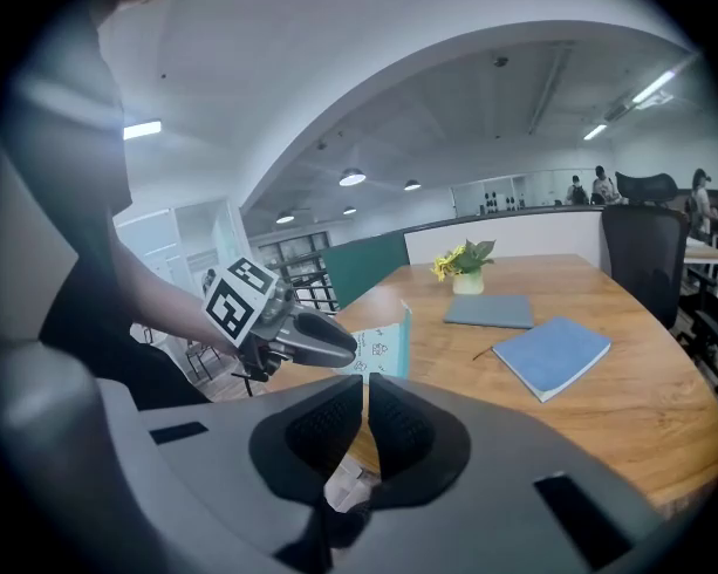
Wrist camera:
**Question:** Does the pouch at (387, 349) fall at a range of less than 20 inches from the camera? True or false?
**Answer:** True

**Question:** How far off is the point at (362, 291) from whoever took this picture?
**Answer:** About 53.9 inches

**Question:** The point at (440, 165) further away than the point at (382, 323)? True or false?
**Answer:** True

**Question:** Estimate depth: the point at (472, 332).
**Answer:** About 14.3 inches

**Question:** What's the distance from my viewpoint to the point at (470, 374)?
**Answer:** About 10.4 inches

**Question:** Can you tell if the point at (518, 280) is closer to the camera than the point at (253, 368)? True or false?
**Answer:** False

